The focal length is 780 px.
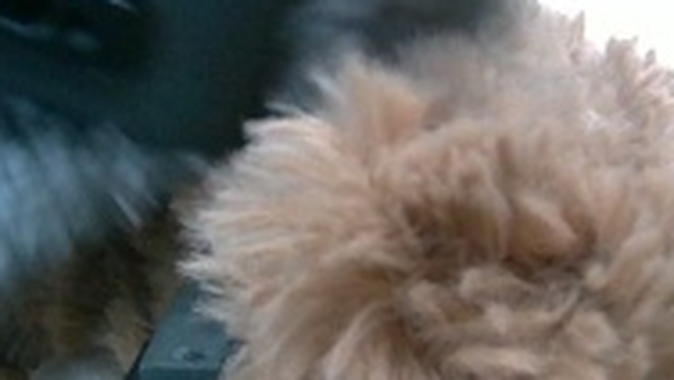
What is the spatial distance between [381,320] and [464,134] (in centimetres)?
1.9

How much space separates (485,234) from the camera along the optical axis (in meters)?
0.071

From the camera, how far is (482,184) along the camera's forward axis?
7.1cm

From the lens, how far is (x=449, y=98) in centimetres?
7.6

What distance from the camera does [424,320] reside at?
0.070m

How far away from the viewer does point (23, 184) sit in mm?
81

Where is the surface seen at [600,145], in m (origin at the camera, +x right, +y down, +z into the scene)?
(0.026, -0.004, 0.076)

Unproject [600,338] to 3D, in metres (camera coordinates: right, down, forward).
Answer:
(0.023, 0.013, 0.066)

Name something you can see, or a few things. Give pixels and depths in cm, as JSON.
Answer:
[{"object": "bear", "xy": [507, 267], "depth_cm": 7.1}]

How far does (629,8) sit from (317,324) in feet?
1.197

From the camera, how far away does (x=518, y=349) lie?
0.067m

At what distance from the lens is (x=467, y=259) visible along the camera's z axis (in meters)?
0.072

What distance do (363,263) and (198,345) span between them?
2.0 cm

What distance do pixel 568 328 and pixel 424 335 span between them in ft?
0.042

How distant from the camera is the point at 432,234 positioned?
7.2cm
